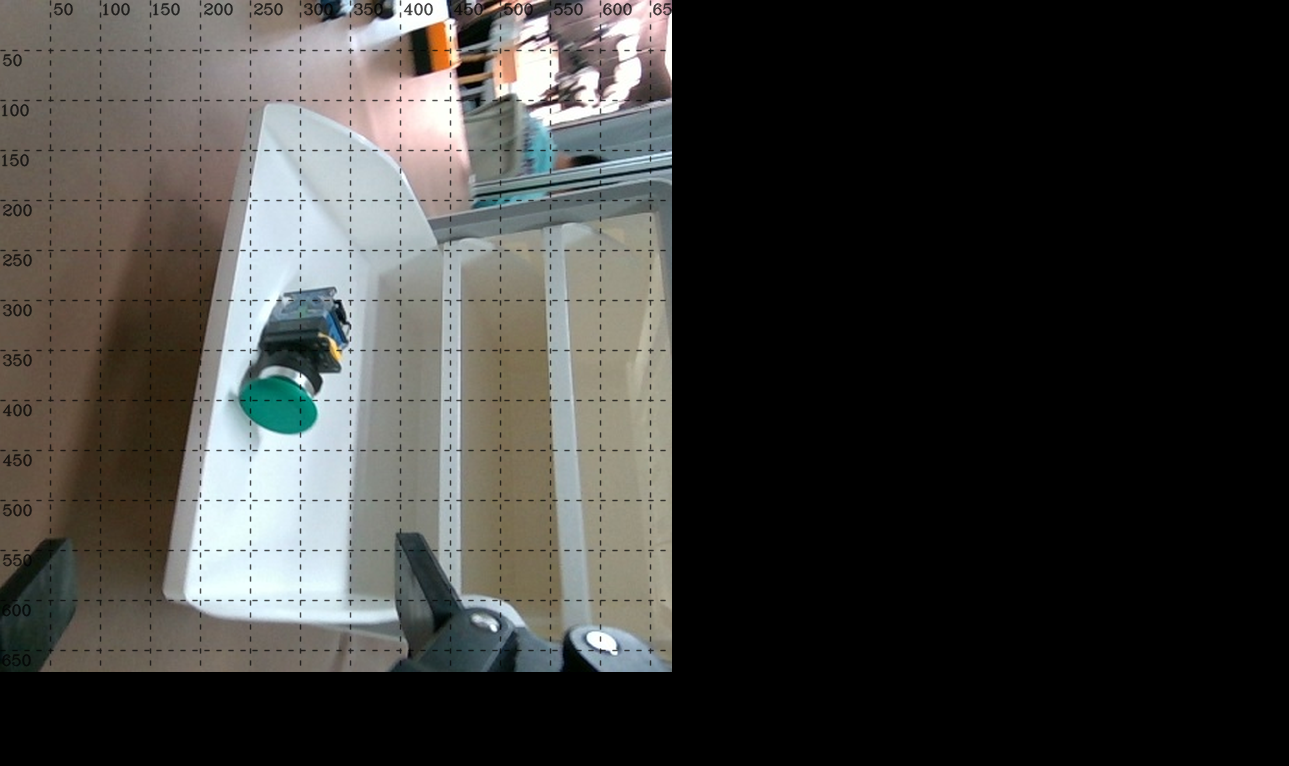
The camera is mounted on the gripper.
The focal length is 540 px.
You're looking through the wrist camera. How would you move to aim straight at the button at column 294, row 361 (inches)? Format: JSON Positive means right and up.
{"right_in": 0.8, "up_in": 1.7}
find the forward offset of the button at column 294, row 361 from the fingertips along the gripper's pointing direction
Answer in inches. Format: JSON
{"answer_in": 4.1}
